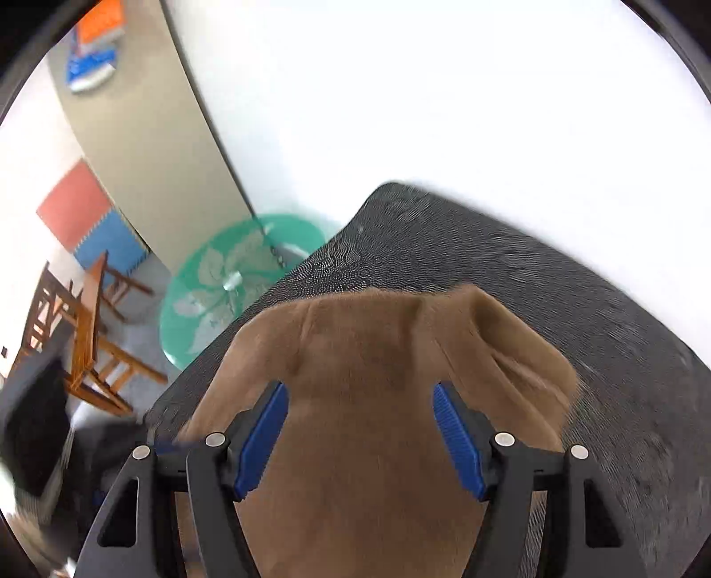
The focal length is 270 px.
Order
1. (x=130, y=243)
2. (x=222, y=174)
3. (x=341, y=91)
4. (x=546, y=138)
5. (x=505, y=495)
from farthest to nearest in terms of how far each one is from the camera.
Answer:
(x=130, y=243) > (x=222, y=174) > (x=341, y=91) > (x=546, y=138) > (x=505, y=495)

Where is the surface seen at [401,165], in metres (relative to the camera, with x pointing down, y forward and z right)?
(-0.229, 0.404, 0.070)

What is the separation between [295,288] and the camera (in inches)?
12.47

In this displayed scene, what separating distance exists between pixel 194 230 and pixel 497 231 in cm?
87.4

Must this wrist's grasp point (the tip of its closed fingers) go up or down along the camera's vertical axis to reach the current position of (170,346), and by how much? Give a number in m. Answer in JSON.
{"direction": "down", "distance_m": 0.065}

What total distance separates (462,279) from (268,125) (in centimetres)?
55.7

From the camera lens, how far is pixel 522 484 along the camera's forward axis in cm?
5.0

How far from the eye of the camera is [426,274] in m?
0.298

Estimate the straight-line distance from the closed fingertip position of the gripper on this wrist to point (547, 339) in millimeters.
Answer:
218

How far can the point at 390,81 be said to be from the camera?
286mm

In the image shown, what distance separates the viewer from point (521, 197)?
0.298m

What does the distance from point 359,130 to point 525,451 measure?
1.571ft

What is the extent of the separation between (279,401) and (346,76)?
1.472 feet

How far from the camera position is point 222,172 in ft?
2.410

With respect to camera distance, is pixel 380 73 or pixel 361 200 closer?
pixel 380 73

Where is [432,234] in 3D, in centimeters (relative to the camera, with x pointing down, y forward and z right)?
(-8.9, 33.2, 9.4)

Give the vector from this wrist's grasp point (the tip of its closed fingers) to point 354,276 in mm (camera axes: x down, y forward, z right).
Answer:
(-69, 185, -6)

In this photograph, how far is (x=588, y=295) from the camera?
24.4cm

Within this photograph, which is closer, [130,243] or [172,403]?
[172,403]

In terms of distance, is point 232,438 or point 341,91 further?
point 341,91

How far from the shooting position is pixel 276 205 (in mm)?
765

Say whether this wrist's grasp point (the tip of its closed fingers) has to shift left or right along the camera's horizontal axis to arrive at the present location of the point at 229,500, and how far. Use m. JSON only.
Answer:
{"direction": "left", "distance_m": 0.035}

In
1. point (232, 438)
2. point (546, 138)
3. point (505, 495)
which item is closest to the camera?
point (505, 495)

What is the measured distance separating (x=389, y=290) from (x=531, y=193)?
0.233 metres

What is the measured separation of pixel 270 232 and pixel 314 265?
1.501ft

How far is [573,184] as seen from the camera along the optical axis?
0.227m

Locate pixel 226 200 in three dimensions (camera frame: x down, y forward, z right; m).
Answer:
(-0.353, 0.802, -0.449)
